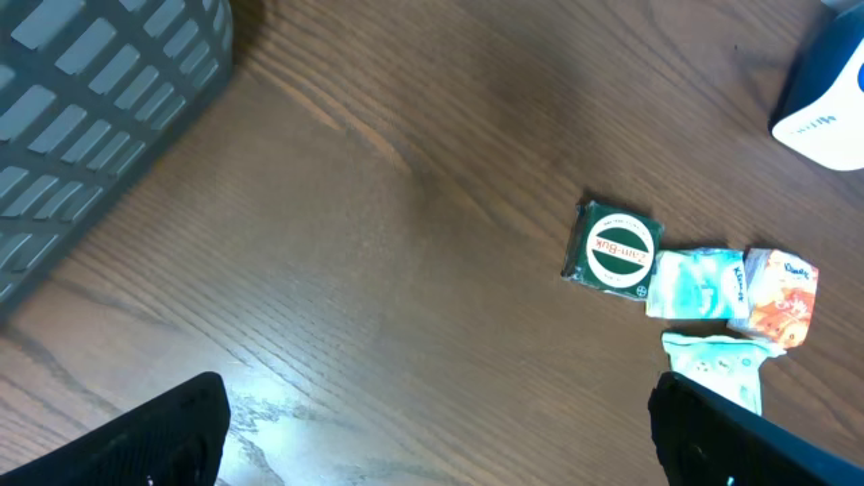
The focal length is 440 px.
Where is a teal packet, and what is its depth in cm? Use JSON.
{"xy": [697, 290], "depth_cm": 33.2}
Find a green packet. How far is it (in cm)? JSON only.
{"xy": [613, 245], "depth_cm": 33.0}
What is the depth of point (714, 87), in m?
0.385
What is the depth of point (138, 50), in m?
0.203
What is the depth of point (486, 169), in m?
0.347
